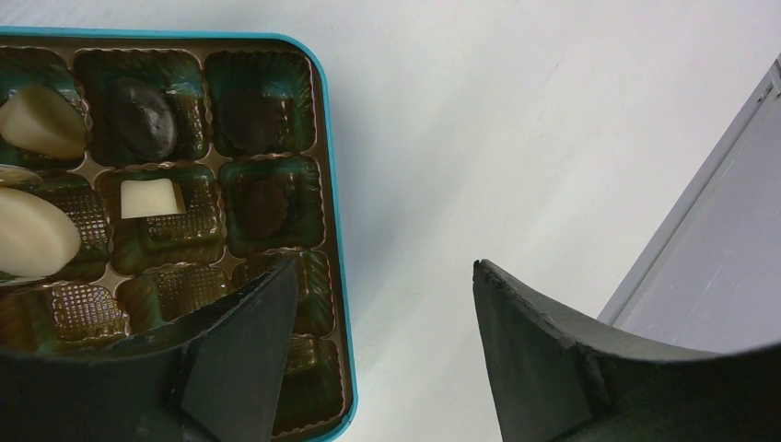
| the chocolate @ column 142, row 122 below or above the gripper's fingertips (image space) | above |
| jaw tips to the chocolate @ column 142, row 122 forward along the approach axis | 0.054m |
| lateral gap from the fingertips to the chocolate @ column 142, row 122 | 0.101m left |
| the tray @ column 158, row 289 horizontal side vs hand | left |
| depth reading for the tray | 0.185m |
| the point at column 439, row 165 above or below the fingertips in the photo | above |
